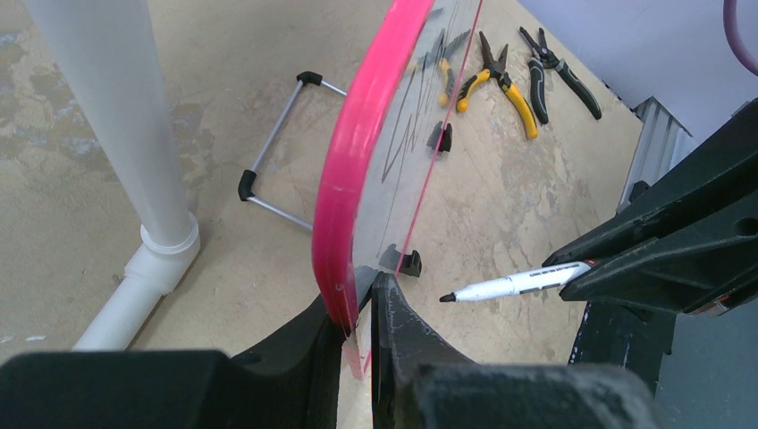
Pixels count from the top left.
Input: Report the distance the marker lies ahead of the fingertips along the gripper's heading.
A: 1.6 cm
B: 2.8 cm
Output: A: 1.6 cm
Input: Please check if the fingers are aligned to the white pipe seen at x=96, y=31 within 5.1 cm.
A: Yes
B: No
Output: B: No
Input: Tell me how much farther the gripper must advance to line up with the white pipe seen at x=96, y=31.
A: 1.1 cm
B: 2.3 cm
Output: B: 2.3 cm
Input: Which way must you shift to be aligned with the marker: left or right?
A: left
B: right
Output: B: right
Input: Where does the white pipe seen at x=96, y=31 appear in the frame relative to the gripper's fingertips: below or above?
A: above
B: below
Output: A: above
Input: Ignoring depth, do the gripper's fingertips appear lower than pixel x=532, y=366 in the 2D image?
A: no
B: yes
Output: A: no
